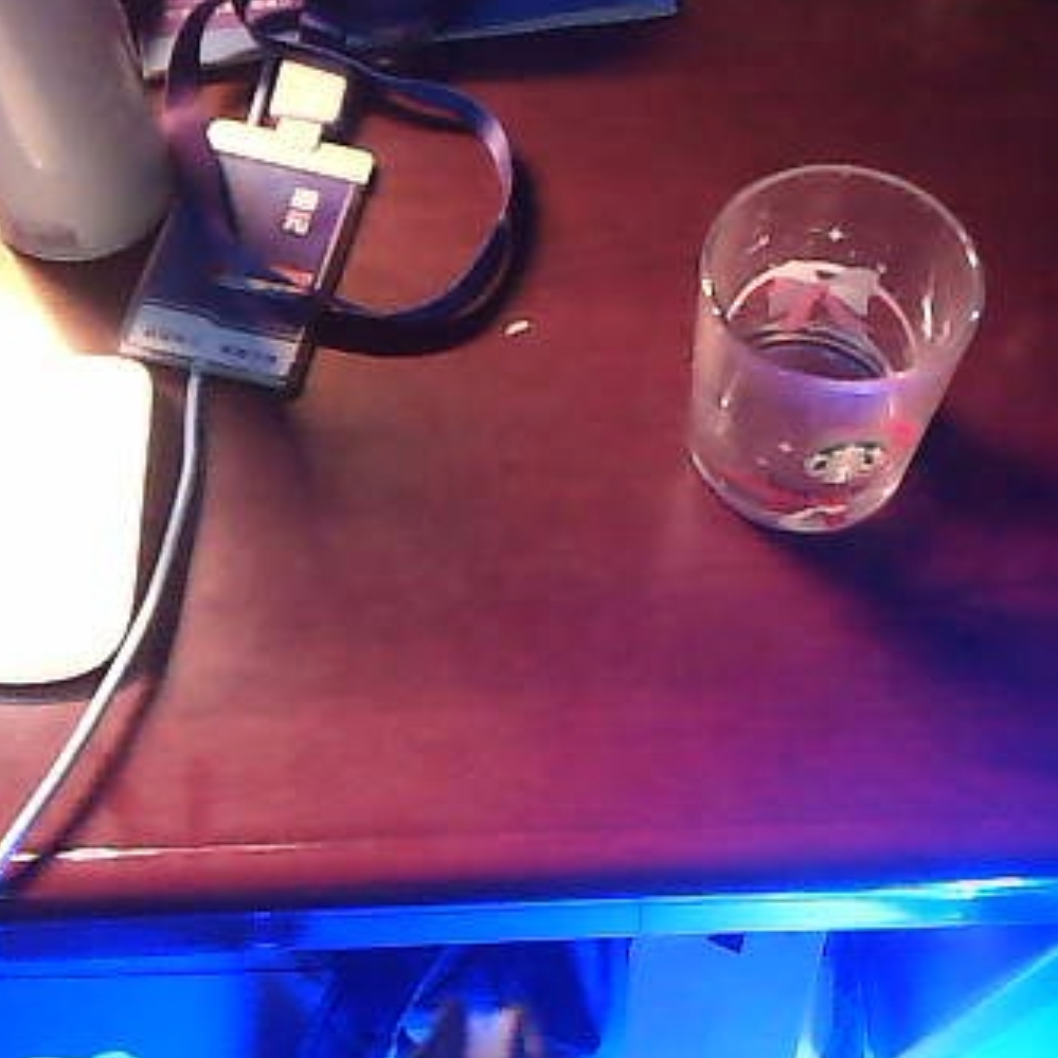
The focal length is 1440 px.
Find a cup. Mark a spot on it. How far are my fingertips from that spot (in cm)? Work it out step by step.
Where the fingertips would meet: at (486, 1030), depth ≈ 9.5 cm
Cup: at (837, 322), depth ≈ 45.2 cm
Forward = object depth - fingertip depth = 45.2 - 9.5 = 35.7 cm
Right of the fingertips ≈ 7.5 cm
Down from the fingertips ≈ -7.9 cm
Distance = sqrt(forward^2 + right^2 + down^2) = sqrt(35.7^2 + 7.5^2 + (-7.9)^2) = 37.3 cm
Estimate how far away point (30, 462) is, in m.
0.458
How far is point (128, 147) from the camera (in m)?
0.478
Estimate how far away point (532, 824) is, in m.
0.415
